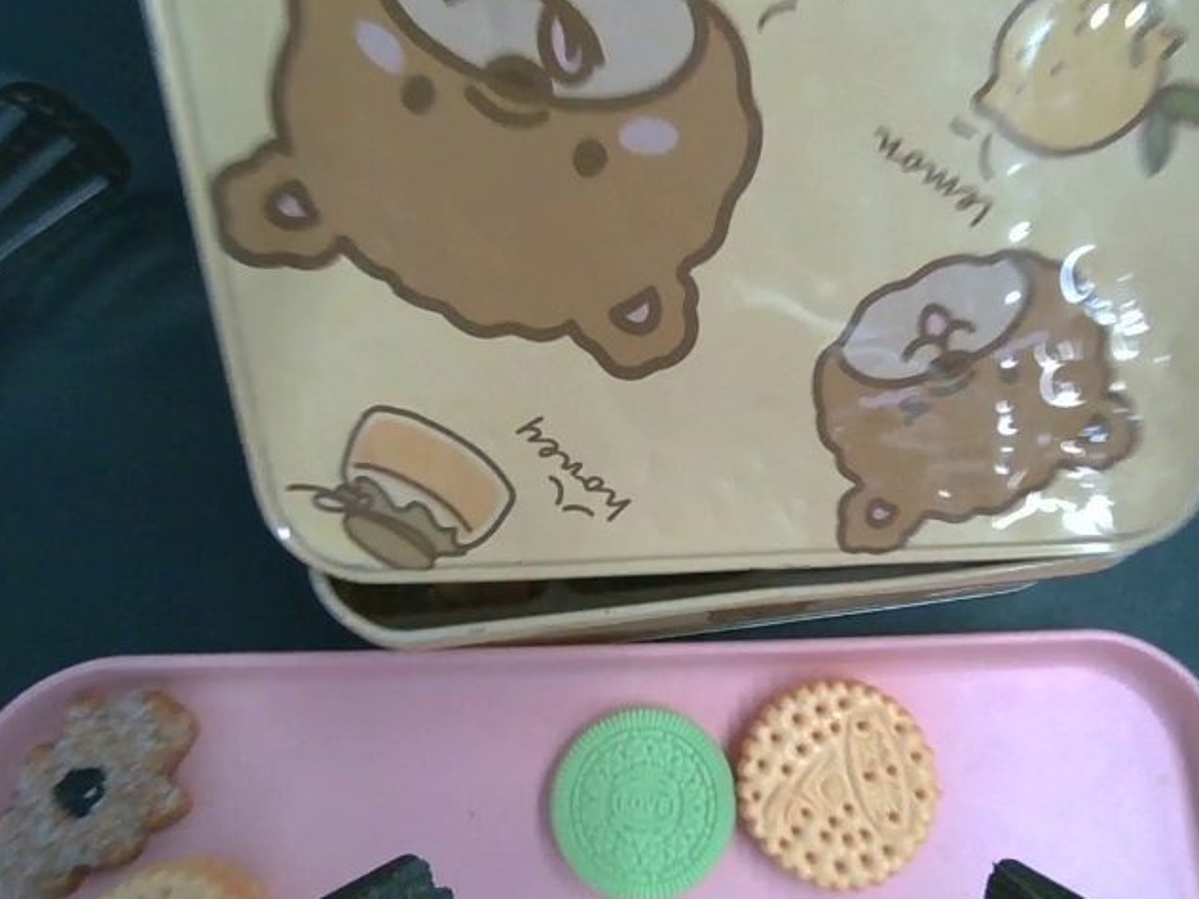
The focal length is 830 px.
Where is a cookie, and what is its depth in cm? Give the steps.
Location: (835, 765)
Edge pixels: (764, 709), (912, 856)
Apparent size = sqrt((912 - 764)^2 + (856 - 709)^2) = 209 px
Actual size ≈ 4.8 cm
Depth = focal length * actual size / apparent size = 830 * 4.8 / 209 = 19.1 cm
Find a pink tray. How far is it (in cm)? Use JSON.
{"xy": [370, 755], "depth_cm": 20.1}
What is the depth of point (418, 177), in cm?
13.5
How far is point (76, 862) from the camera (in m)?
0.18
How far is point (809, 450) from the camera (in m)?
0.15
